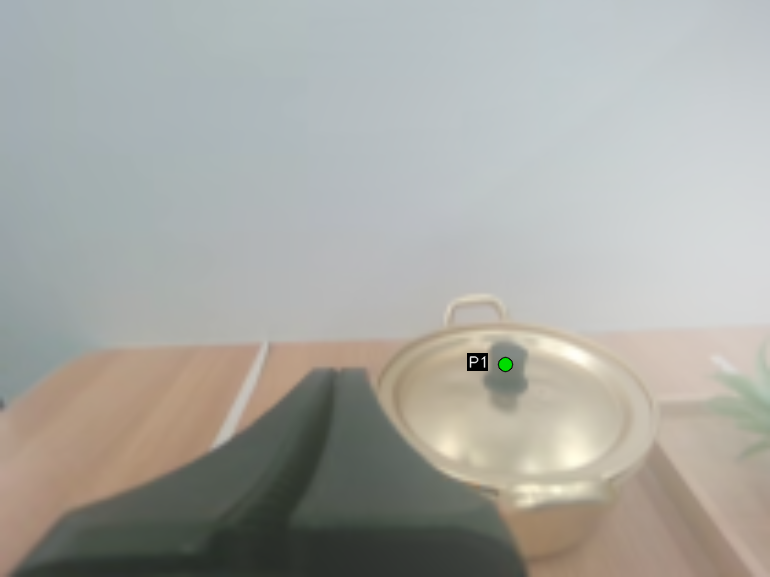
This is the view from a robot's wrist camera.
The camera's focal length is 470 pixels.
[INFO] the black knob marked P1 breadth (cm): 2.1
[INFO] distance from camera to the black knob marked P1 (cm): 28.5
